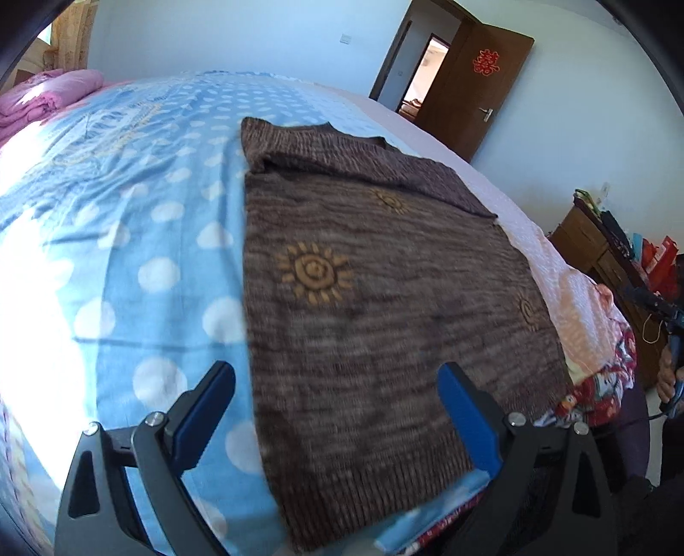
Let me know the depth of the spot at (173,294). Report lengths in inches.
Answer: Looks like 5.5 in.
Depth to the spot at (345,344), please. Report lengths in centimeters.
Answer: Around 16.0 cm.
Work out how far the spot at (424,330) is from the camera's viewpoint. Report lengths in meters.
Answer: About 0.186 m.
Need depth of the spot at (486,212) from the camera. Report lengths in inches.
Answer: The depth is 15.9 in.
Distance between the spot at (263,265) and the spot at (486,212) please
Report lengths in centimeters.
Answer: Close to 41.6 cm.
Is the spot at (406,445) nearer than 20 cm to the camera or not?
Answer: Yes
